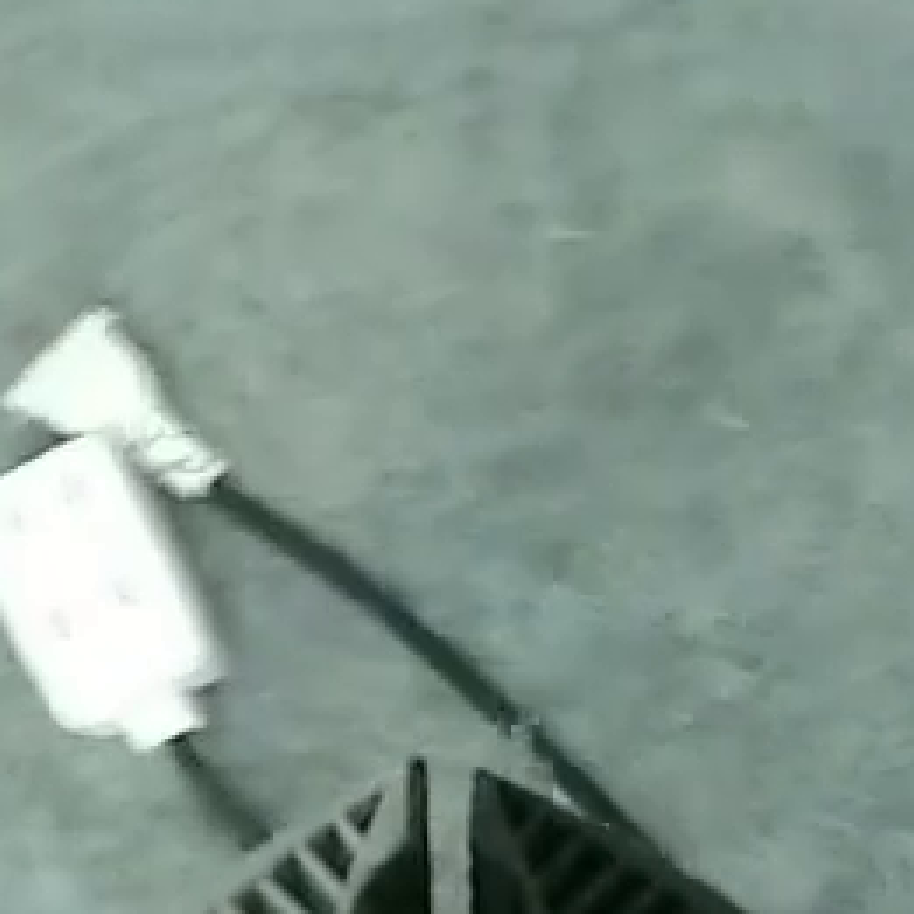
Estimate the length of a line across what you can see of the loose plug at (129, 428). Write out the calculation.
Physical size ≈ 4.3 cm
Edges: (46, 345), (197, 496)
Apparent size = √((197 − 46)² + (496 − 345)²) = 214 px
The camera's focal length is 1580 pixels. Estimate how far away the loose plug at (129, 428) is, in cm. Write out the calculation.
Depth = focal length × physical size / apparent size = 1580 × 4.3 / 214 = 31.7 cm
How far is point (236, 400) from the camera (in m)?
0.31
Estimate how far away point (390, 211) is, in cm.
31.6
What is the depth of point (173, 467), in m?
0.31
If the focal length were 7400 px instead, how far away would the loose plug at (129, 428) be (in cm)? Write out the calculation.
Depth = focal length × physical size / apparent size = 7400 × 4.3 / 214 = 148.7 cm
